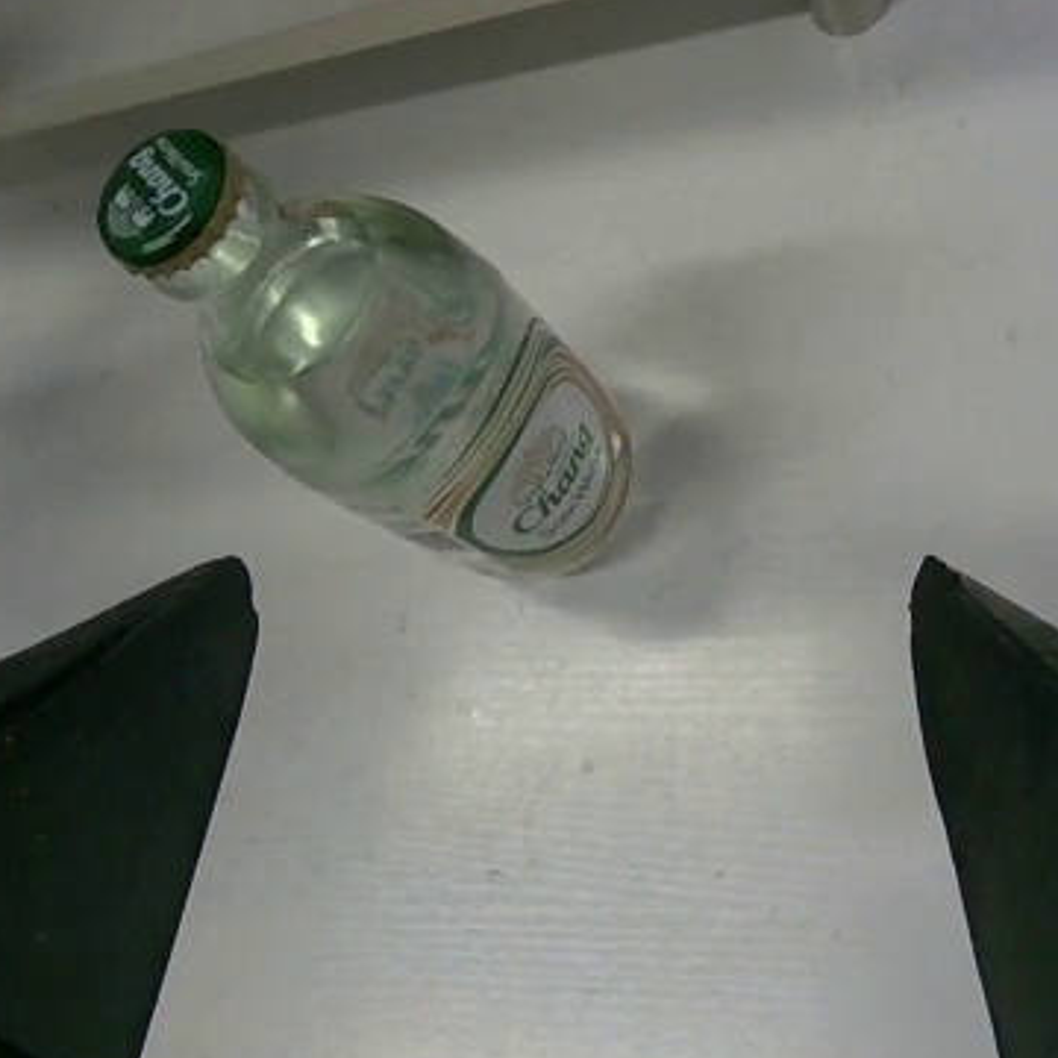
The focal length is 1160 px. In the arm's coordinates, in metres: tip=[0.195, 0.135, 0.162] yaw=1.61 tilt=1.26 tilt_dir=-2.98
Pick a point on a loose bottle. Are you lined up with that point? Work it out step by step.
Loose bottle: at (389, 386)
Where the gripper would land if lowered vertically: (843, 736)
Offset right in the picture: about -0.061 m
Offset up in the picture: about 0.057 m
Picture right, in the arm's axes = (cos(yaw), sin(yaw)) = (cos(1.61), sin(1.61)) = (-0.039, 0.999)
Picture up, in the arm's axes = (-sin(yaw), cos(yaw)) = (-0.999, -0.039)
Move = offset right * picture right + offset up * picture up = -0.061 * (-0.039, 0.999) + 0.057 * (-0.999, -0.039) = (-0.055, -0.063) m
Goal = tip + move = (0.195, 0.135) + (-0.055, -0.063) = (0.140, 0.072) m
Distance to move = sqrt((-0.055)^2 + (-0.063)^2) = 0.084 m
Lined up (within 0.02 m)? 0.084 >= 0.02, so no
